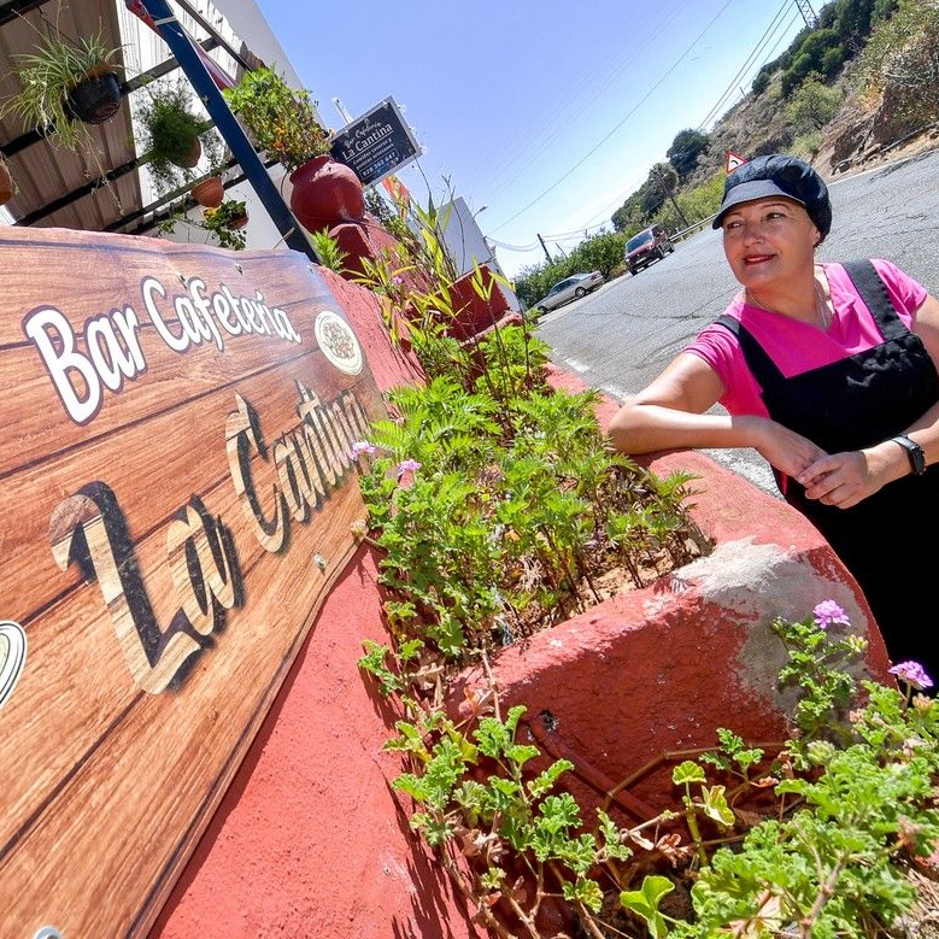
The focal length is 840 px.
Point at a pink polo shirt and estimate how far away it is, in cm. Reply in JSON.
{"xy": [799, 335], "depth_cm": 168.2}
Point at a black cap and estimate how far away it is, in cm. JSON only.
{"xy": [779, 185], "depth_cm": 166.9}
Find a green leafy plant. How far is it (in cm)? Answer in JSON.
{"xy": [56, 84], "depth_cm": 374.4}
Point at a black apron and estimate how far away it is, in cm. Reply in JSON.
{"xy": [938, 523], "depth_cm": 159.5}
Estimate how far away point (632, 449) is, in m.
1.712
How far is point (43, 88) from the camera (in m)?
3.707
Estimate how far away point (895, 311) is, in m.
1.677
